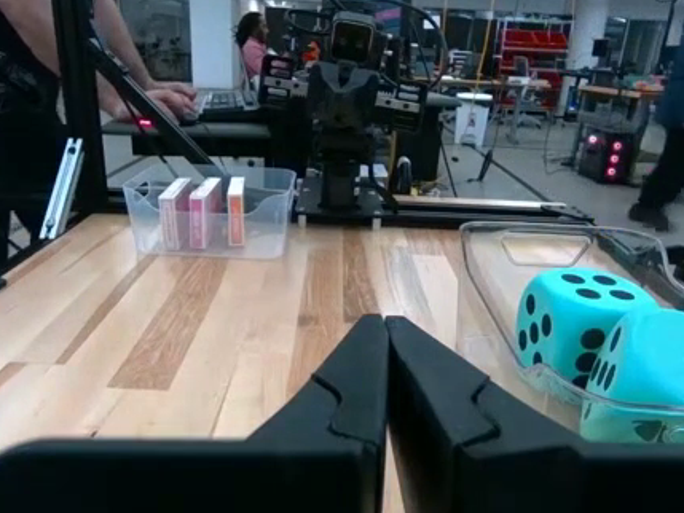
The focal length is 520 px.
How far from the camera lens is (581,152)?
5122 mm

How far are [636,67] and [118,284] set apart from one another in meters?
5.846

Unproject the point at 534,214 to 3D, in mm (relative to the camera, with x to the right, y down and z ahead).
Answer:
(306, -67, 824)

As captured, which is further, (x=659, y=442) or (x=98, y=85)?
(x=98, y=85)

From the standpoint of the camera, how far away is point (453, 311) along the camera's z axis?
0.531m

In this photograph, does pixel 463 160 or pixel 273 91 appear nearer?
pixel 273 91

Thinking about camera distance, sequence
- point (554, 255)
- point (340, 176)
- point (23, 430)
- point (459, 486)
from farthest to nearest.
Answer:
point (340, 176), point (554, 255), point (23, 430), point (459, 486)

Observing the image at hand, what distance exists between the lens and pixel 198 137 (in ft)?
3.615

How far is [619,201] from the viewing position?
4367mm

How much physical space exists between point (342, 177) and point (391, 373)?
67.9 centimetres

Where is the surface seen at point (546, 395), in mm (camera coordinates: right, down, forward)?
(155, 106, 394)

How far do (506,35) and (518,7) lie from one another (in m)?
0.285

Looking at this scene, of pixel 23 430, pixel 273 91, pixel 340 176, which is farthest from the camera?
pixel 340 176

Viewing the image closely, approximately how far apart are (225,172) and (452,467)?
69.1 cm

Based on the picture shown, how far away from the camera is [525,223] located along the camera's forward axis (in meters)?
0.755

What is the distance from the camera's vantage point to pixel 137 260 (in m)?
0.606

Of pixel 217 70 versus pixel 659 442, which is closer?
pixel 659 442

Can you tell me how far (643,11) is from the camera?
4.950 m

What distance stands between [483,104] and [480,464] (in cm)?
581.2

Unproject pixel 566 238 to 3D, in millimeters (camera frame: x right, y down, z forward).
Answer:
(324, -27, 749)

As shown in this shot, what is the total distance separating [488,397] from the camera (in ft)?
0.229

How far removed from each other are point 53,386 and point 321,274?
297 mm

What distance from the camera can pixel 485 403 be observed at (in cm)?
6.8
